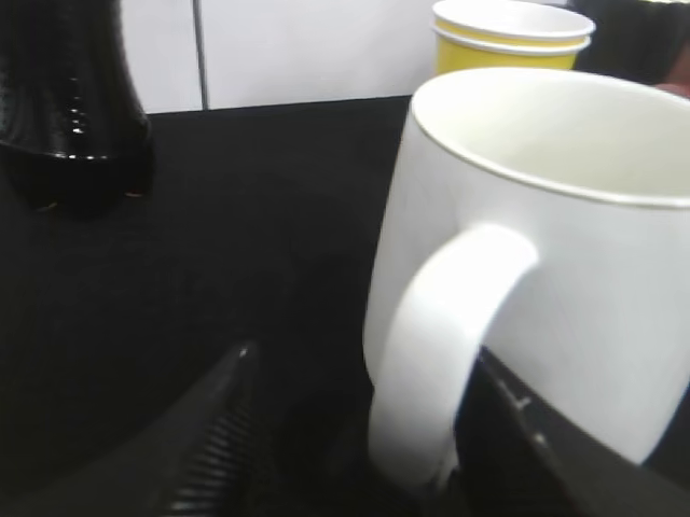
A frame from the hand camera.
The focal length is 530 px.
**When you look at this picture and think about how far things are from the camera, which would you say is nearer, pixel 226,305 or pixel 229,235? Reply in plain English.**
pixel 226,305

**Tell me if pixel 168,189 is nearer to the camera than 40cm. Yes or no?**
yes

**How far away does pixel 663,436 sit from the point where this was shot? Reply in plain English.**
14.4cm or so.

